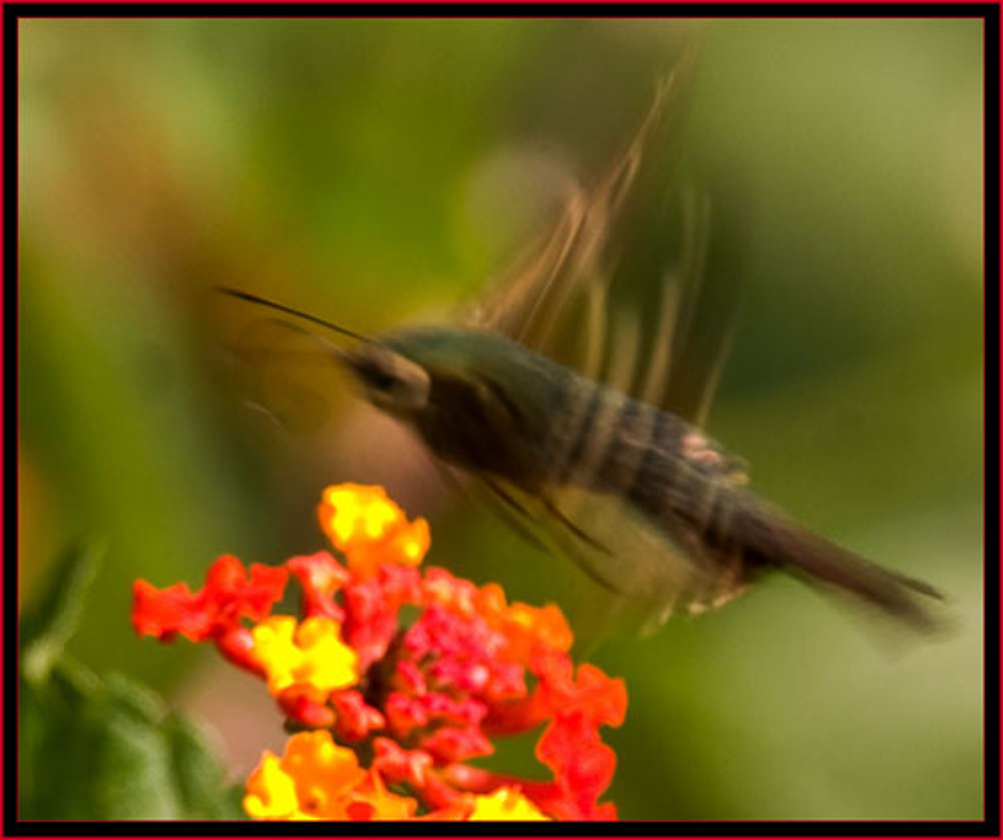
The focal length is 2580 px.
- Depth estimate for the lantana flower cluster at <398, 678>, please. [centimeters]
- 15.1 centimeters
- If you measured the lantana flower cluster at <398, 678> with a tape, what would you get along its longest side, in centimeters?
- 3.0 centimeters
